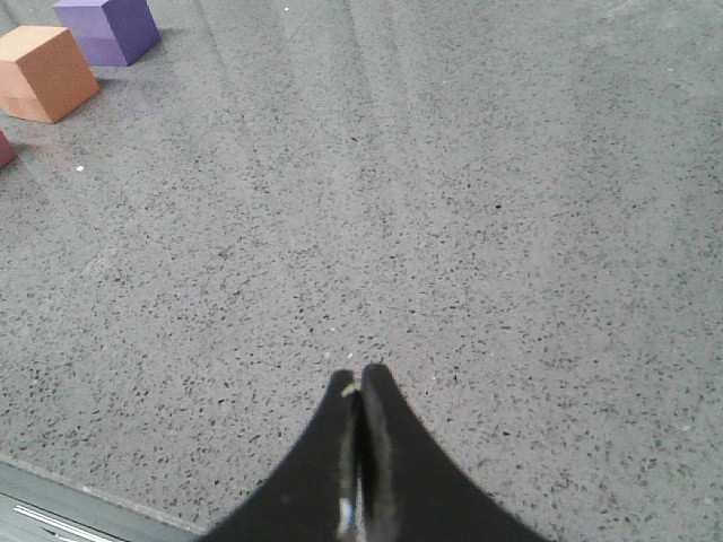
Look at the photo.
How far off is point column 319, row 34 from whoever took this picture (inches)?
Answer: 20.8 in
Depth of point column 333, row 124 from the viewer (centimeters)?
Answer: 40.7 cm
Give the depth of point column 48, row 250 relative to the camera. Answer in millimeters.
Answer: 363 mm
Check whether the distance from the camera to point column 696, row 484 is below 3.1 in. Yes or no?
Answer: no
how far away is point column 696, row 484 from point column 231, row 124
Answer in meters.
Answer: 0.376 m
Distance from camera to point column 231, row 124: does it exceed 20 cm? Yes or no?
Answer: yes
